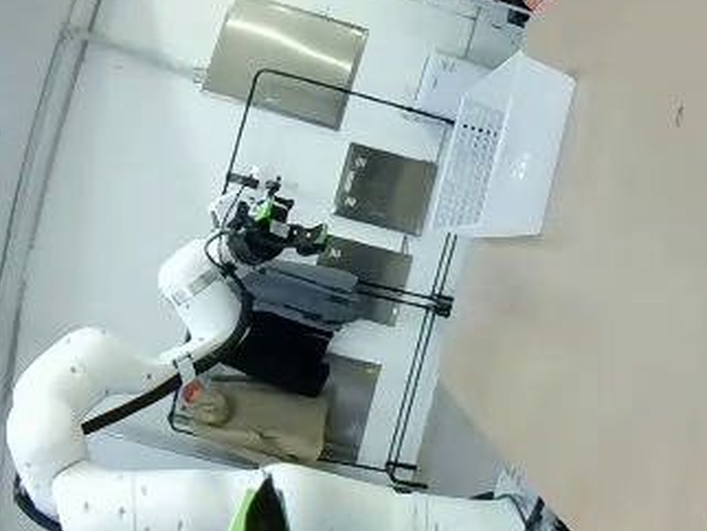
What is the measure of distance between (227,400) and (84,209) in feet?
4.229

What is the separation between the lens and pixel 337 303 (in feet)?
13.891

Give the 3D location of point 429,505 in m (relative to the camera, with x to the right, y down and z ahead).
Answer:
(0.095, 0.321, 1.028)

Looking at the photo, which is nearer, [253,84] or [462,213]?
[462,213]

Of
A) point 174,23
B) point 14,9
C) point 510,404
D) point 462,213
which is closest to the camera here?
point 510,404

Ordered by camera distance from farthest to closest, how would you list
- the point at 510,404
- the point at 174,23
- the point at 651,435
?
the point at 174,23 > the point at 510,404 > the point at 651,435

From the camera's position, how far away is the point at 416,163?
4.375m

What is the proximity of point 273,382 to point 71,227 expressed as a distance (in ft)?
4.596

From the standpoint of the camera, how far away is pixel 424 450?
435.9cm

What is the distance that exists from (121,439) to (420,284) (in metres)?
1.863

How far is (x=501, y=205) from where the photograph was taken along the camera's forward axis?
97.2cm

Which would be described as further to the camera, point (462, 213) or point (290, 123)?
point (290, 123)

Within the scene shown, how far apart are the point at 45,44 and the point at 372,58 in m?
1.758

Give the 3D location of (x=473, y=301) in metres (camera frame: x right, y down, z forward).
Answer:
(0.166, 0.051, 1.100)

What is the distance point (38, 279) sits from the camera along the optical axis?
4222 millimetres

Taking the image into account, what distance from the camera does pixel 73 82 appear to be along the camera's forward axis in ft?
13.546

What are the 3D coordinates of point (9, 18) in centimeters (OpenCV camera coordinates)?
(-155.3, -106.4, 320.1)

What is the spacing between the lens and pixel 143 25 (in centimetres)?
414.4

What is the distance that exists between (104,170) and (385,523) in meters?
3.601

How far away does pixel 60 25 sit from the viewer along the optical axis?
3.793 m

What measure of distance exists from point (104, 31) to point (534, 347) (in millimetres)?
3917

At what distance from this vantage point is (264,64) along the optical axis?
4224mm
